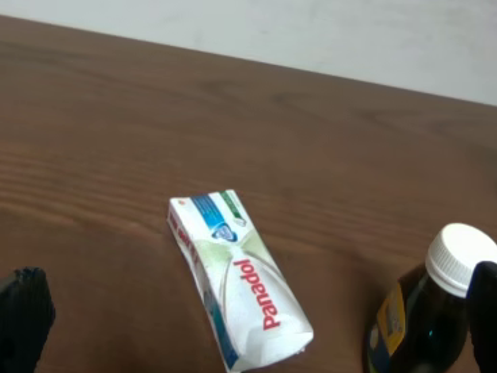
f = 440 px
Input: Does the end effector need a leftward or rightward shift to align with the white cap?
Output: right
Input: how far in front of the tool tip is the white cap, along the approach
(in mm) Roughly is fine. Digits only.
Output: 92
